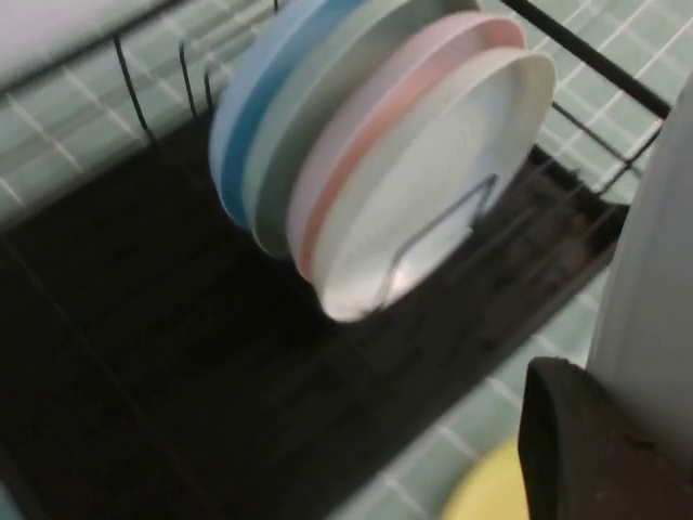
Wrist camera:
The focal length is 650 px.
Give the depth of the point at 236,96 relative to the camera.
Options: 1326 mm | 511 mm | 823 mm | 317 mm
317 mm
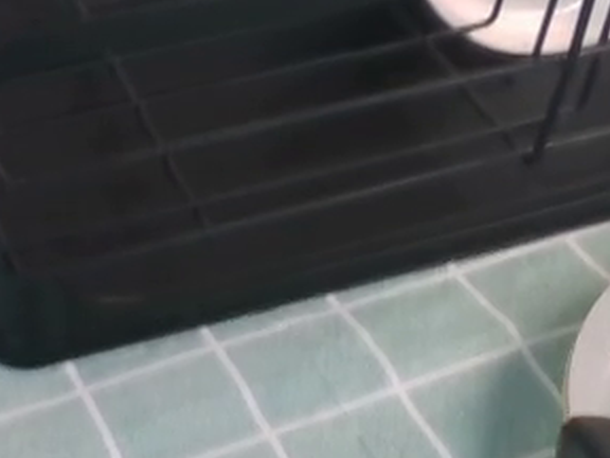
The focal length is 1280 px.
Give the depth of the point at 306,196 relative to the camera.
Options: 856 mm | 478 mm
478 mm
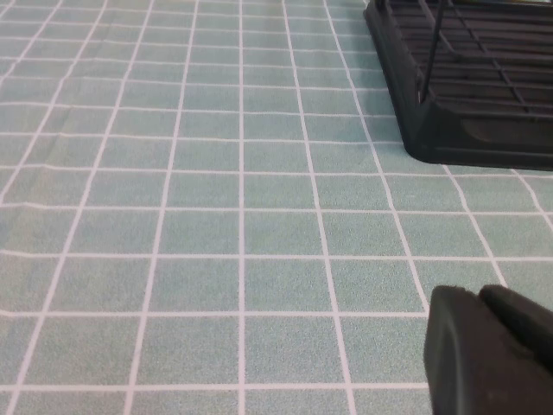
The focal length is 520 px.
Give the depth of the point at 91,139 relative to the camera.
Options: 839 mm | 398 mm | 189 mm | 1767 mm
398 mm
